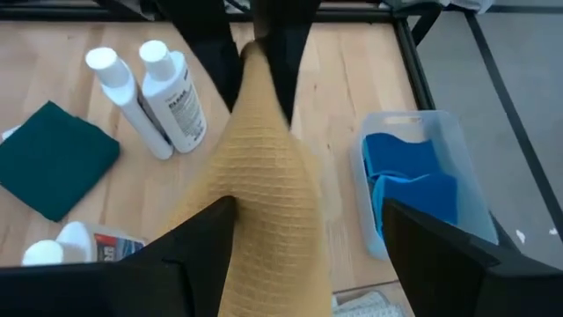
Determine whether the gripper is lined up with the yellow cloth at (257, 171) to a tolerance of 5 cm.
yes
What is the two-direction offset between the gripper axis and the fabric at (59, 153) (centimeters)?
32 cm to the left; 7 cm down
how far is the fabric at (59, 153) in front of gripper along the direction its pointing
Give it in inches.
around 11 in
